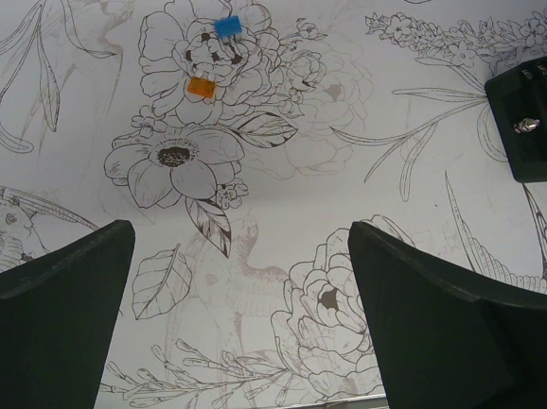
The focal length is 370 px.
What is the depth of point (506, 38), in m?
0.288
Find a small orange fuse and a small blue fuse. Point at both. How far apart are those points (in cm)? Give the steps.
Small orange fuse: pixel (201, 87), depth ≈ 27.4 cm
Small blue fuse: pixel (228, 26), depth ≈ 27.6 cm
Difference in the image plane ≈ 5.0 cm
Depth difference = 27.6 - 27.4 = 0.2 cm
Straight-line distance = √(difference in the image plane² + depth difference²) = √(5.0² + 0.2²) = 5.0 cm
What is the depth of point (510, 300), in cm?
6.8
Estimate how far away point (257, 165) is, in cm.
27.3
